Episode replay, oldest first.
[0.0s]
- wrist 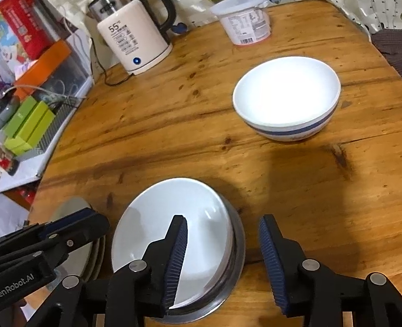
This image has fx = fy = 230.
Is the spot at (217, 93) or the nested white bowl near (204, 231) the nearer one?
Should be the nested white bowl near (204, 231).
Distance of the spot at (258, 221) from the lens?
That's 0.21 m.
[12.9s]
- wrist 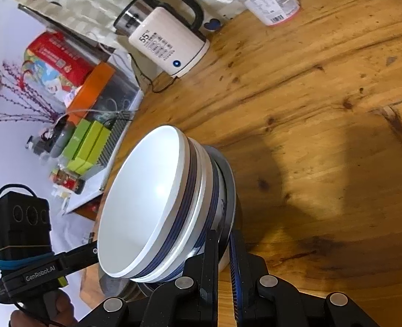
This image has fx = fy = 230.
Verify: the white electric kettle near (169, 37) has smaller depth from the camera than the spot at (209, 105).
no
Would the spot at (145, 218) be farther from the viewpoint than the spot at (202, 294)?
yes
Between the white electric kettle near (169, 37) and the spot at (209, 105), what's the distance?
Looks like 0.26 m.
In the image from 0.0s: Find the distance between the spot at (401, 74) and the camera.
Looks like 0.42 m.
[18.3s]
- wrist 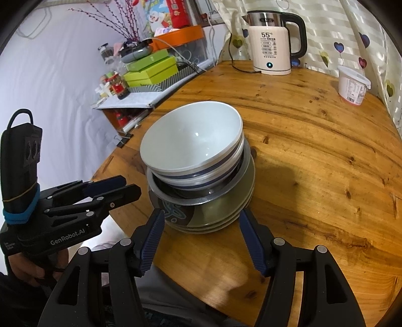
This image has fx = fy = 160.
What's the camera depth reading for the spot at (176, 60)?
Roughly 0.57 m from the viewpoint.
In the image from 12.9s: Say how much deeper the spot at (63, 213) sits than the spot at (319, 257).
0.96 m farther.
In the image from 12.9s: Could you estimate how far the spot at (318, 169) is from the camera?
0.17 m from the camera.
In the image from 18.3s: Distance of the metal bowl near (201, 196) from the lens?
The depth is 0.15 m.
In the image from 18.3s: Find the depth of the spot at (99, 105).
0.80 m, roughly.
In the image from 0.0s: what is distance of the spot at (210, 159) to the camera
Roughly 0.28 m.
